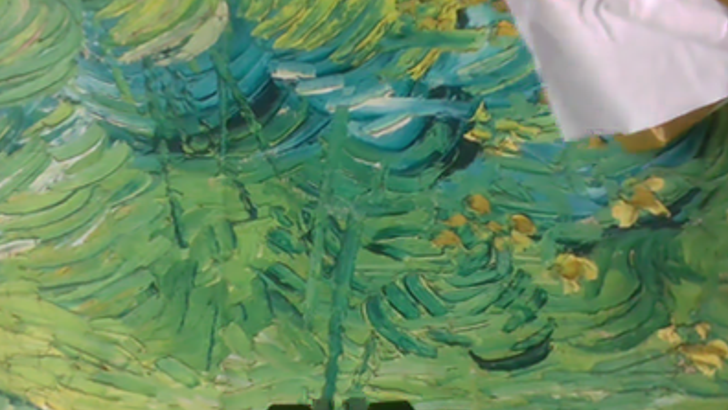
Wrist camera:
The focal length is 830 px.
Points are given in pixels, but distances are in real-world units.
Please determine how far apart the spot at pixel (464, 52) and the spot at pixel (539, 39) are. That's roughly 6 cm.
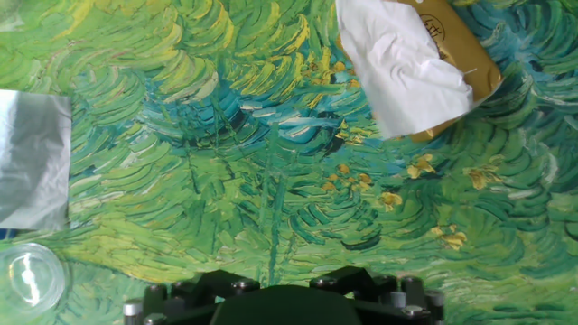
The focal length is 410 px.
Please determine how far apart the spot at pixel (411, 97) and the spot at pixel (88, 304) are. That's roughly 38 cm.
